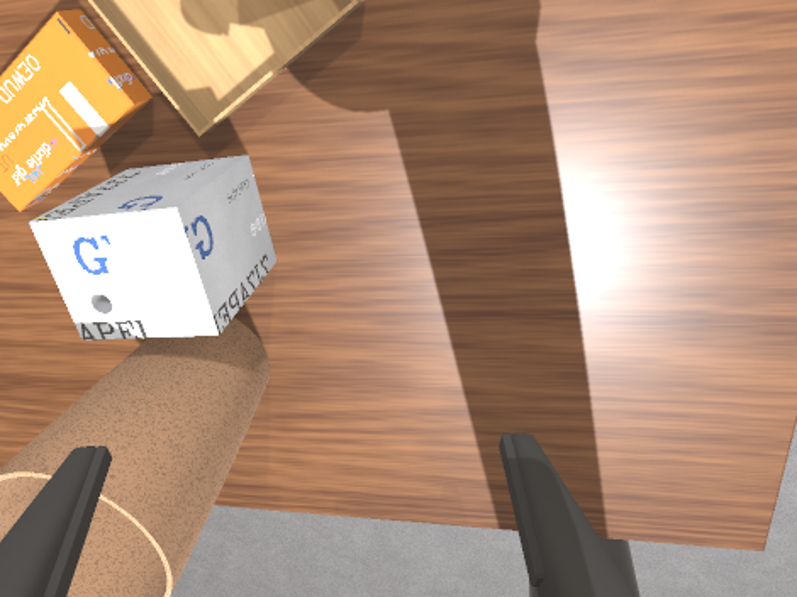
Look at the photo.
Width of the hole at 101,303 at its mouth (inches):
0.3 inches
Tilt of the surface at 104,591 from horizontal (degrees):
88 deg
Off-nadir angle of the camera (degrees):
32 deg
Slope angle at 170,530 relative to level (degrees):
88 deg
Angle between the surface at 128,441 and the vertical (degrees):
3 deg
